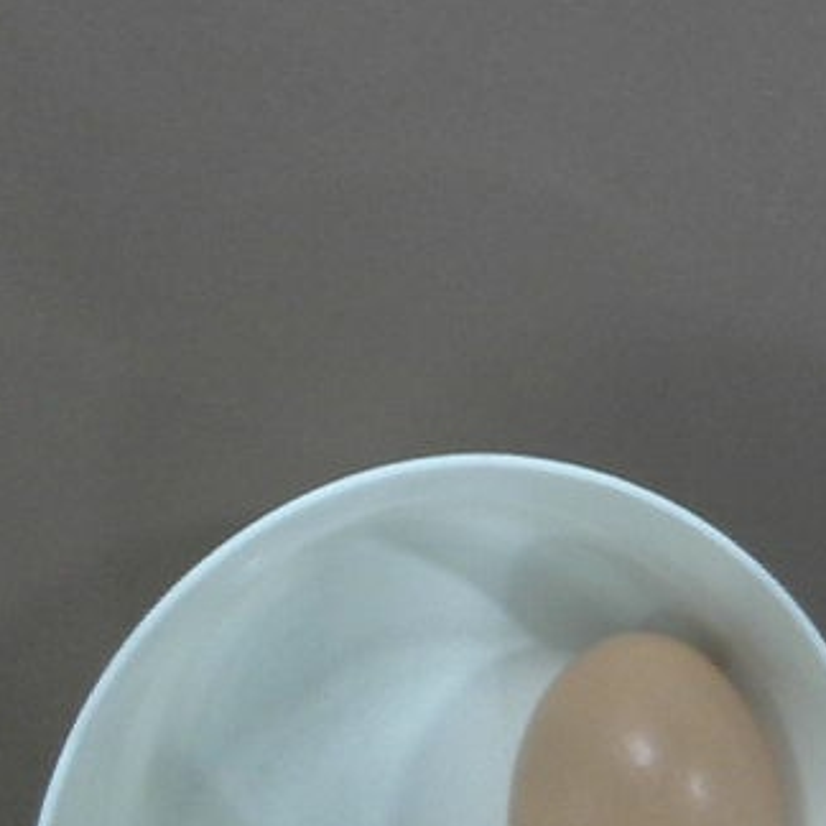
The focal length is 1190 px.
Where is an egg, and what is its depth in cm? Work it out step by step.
Position in the image: (648, 786)
Edges: (516, 769), (776, 769)
Apparent size = 776 − 516 = 260 px
Real size ≈ 4.1 cm
Depth = focal length × real size ÷ apparent size = 1190 × 4.1 ÷ 260 = 18.8 cm
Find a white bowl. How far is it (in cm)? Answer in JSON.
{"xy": [299, 735], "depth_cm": 20.7}
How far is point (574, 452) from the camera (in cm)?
22.1
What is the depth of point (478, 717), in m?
0.211
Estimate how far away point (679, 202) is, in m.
0.228
